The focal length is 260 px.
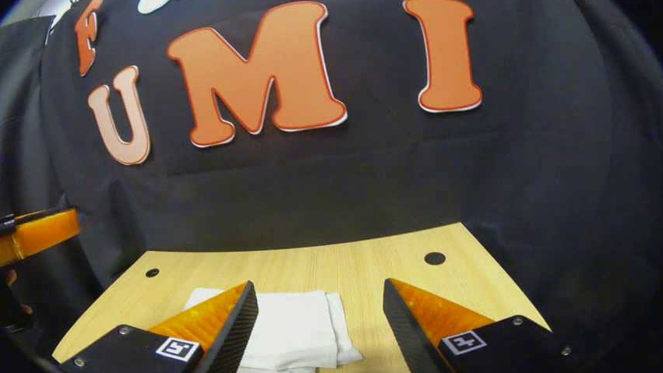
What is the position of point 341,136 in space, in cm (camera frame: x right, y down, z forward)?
(2.4, -12.4, 55.0)

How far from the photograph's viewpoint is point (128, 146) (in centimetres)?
55.5

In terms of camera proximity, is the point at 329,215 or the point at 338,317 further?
the point at 329,215

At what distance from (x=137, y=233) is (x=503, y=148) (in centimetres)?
118.1

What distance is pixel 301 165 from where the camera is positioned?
586 millimetres

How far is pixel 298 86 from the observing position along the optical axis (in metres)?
0.492

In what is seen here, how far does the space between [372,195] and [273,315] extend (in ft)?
1.262

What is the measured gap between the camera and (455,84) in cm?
48.4

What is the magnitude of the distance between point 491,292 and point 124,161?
1.014 meters

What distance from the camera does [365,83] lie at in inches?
19.36

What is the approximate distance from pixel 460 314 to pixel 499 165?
0.622 meters

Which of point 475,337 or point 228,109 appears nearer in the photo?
point 475,337

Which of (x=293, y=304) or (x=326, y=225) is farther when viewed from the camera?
(x=326, y=225)

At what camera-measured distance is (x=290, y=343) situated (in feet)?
1.232

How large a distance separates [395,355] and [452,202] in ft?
1.478

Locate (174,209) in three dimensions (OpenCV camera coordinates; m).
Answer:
(-0.463, 0.072, 0.659)

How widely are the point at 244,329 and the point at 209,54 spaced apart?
22.85 inches

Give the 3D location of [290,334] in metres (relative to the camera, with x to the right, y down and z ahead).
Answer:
(-0.070, 0.311, 0.397)

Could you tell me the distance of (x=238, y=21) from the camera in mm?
414

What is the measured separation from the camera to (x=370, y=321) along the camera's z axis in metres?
0.416

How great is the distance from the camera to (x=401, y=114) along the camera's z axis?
0.523m
